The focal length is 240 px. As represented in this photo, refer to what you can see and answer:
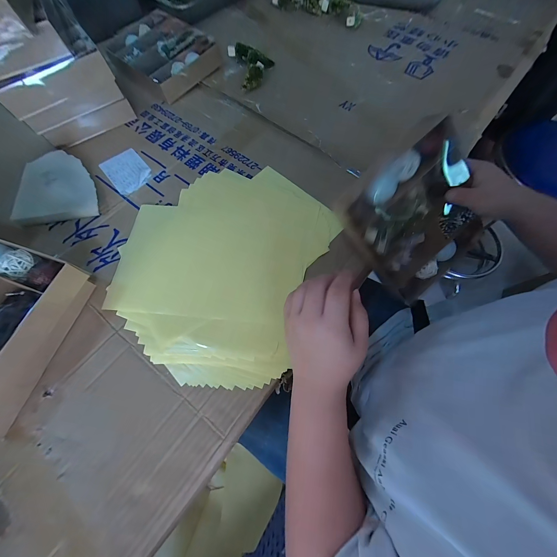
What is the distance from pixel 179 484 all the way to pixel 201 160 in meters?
0.493

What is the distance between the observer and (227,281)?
0.376 meters

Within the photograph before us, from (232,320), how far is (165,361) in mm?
100

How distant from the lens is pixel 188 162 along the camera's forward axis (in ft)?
1.506

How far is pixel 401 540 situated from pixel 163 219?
46.5cm

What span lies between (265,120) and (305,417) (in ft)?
1.734

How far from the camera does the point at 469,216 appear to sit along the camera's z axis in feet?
1.145

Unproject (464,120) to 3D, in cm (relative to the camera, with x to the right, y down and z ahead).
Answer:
(36.8, -31.2, 47.8)

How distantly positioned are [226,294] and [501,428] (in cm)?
31.4

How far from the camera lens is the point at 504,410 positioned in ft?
0.550

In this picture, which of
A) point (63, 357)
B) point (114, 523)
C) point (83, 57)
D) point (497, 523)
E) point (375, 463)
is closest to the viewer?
point (497, 523)

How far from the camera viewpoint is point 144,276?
35.9cm

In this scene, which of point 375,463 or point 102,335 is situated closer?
point 375,463

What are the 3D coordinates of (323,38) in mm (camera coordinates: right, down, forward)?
(117, -628, 631)

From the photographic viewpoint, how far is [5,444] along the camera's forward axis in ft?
0.922

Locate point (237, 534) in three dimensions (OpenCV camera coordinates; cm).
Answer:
(-12.4, 76.6, 72.3)

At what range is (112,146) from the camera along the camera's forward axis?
482 mm

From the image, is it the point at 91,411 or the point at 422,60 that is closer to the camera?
the point at 91,411

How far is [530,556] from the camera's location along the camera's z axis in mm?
115

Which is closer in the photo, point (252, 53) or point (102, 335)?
point (102, 335)

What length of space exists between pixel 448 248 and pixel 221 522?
0.984 m

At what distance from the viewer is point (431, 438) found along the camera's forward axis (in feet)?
0.626

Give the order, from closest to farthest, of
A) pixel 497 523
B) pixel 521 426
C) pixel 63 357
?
pixel 497 523 < pixel 521 426 < pixel 63 357
